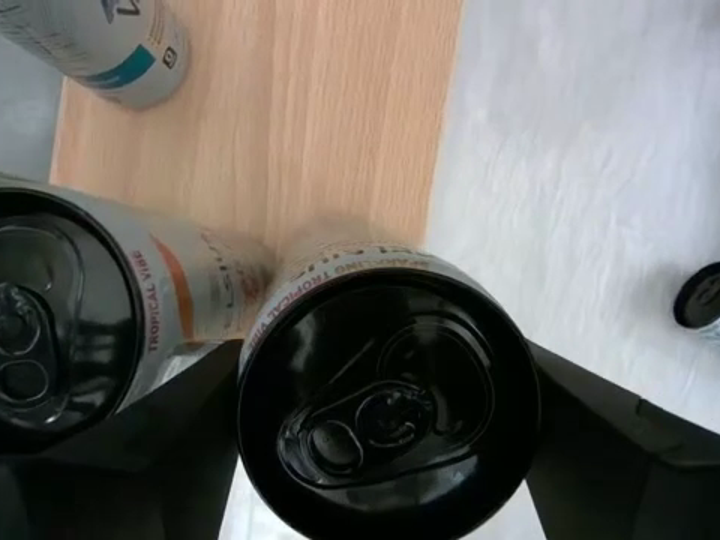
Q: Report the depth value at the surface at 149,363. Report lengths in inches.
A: 3.5 in
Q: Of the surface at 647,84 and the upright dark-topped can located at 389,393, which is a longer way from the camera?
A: the surface at 647,84
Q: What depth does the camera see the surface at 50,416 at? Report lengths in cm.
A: 8.5 cm
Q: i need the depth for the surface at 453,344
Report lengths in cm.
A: 8.5 cm
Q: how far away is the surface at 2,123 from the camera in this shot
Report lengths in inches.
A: 15.2 in
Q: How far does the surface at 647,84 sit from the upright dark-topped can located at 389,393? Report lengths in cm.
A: 40.1 cm
